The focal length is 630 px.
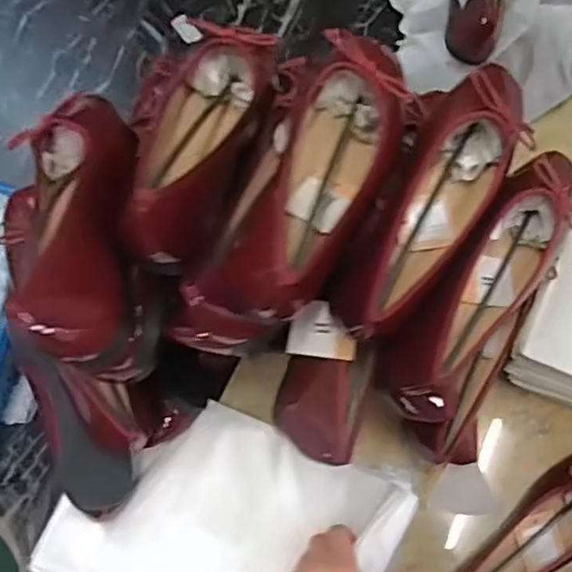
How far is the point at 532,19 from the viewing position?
0.675m

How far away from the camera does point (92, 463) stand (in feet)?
2.005

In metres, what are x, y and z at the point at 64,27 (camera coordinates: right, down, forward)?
(-0.251, -0.298, 0.919)

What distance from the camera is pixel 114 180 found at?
1.565 ft

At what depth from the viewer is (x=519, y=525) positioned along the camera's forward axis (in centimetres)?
54.7

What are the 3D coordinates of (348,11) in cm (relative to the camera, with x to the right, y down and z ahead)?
(8.7, -32.1, 83.8)

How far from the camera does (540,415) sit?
60.1cm

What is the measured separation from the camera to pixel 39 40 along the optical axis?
91.8cm

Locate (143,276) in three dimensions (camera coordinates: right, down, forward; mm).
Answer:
(-97, 0, 500)

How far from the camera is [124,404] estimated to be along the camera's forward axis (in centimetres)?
56.5

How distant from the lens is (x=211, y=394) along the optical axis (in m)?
0.668

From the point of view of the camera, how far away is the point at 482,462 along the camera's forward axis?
1.973 feet
